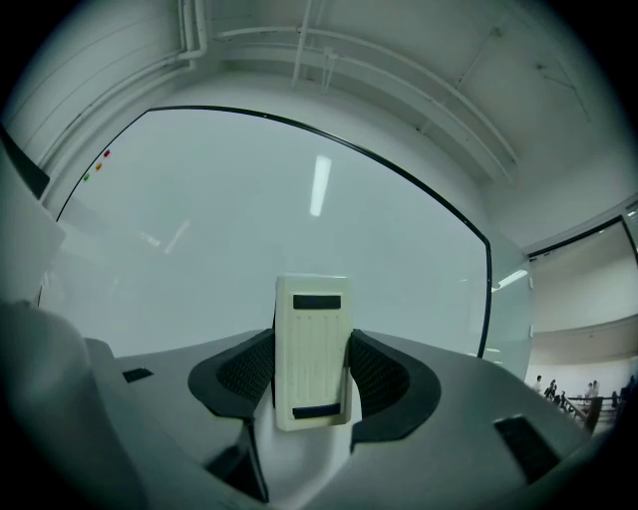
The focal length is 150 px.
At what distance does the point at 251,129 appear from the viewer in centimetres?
22.1

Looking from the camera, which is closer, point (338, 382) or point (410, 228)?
point (338, 382)

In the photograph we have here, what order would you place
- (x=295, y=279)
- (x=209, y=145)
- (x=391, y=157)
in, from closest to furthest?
(x=295, y=279)
(x=209, y=145)
(x=391, y=157)

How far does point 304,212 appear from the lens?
0.595 feet

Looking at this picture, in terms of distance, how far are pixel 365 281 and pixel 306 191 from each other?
136 millimetres

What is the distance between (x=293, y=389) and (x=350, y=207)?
0.654 feet

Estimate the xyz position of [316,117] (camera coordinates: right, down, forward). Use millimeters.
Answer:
(-13, -1007, 876)

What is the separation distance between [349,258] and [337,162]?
15.8cm

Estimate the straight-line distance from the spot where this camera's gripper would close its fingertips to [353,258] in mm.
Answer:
95

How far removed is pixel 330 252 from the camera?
171mm

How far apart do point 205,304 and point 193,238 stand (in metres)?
0.080

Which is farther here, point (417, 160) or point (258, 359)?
point (417, 160)

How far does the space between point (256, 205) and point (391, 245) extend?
17.9 centimetres

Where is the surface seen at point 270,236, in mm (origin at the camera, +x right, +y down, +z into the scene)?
(-54, -21, 166)

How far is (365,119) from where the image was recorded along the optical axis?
1018 mm

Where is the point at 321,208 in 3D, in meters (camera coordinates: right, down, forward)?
(0.004, -0.059, 0.186)

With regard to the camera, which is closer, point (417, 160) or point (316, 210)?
point (316, 210)

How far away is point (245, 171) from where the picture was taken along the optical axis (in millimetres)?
189

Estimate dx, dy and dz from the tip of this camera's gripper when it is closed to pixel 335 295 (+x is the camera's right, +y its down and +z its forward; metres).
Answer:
(0.019, -0.025, -0.006)

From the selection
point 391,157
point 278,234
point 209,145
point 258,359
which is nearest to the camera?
point 258,359

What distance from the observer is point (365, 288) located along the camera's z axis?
16.4 cm

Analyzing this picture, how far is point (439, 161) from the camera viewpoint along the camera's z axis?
1.131m

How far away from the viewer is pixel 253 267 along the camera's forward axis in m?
0.153

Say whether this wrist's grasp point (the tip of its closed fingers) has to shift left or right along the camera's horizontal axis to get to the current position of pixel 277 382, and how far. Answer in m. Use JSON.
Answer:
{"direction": "left", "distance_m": 0.020}

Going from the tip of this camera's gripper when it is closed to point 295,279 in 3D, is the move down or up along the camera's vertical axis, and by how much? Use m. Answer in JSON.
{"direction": "up", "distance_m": 0.036}

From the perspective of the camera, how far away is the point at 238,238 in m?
0.159

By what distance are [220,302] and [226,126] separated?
0.329 meters
